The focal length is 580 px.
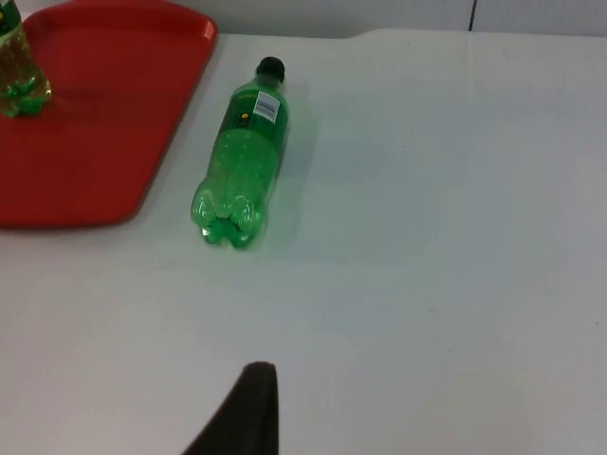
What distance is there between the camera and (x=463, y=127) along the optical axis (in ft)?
1.979

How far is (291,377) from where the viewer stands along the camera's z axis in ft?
1.400

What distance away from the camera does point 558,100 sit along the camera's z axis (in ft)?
2.051

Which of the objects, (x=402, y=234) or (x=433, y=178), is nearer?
(x=402, y=234)

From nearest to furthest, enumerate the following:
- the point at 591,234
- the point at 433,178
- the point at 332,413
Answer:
the point at 332,413
the point at 591,234
the point at 433,178

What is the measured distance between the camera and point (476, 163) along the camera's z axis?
0.567 meters

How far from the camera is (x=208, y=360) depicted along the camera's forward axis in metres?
0.438

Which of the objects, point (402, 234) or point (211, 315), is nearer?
point (211, 315)

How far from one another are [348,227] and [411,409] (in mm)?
175

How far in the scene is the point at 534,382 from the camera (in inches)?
16.46

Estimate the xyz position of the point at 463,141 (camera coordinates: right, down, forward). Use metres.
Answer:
(0.163, -0.104, 0.589)

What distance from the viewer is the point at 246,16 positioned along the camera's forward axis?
74.4cm

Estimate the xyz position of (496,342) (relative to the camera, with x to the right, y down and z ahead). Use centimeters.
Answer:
(14.7, 7.5, 44.0)

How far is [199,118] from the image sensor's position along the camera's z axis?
2.066 ft

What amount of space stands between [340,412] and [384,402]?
0.033 meters

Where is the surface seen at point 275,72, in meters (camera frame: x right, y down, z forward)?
(-0.029, -0.185, 0.624)

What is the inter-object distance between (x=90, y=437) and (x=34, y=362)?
3.22 inches

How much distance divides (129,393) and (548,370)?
1.001 ft

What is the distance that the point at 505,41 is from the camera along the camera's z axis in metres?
0.702

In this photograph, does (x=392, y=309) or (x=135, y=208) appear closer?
(x=392, y=309)

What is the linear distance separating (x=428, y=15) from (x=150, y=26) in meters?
0.346

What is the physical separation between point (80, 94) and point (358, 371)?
18.03 inches

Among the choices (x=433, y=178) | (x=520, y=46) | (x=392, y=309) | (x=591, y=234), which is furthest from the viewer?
(x=520, y=46)
